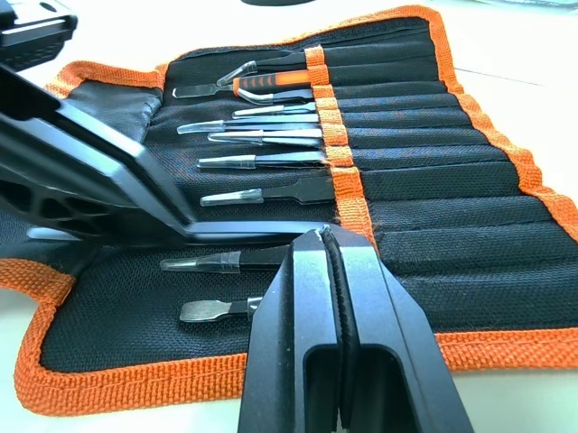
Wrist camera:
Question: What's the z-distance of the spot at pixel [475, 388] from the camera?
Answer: 3.4 inches

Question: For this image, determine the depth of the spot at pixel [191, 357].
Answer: 3.7 inches

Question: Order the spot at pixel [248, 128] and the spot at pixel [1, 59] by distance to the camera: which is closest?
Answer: the spot at pixel [1, 59]

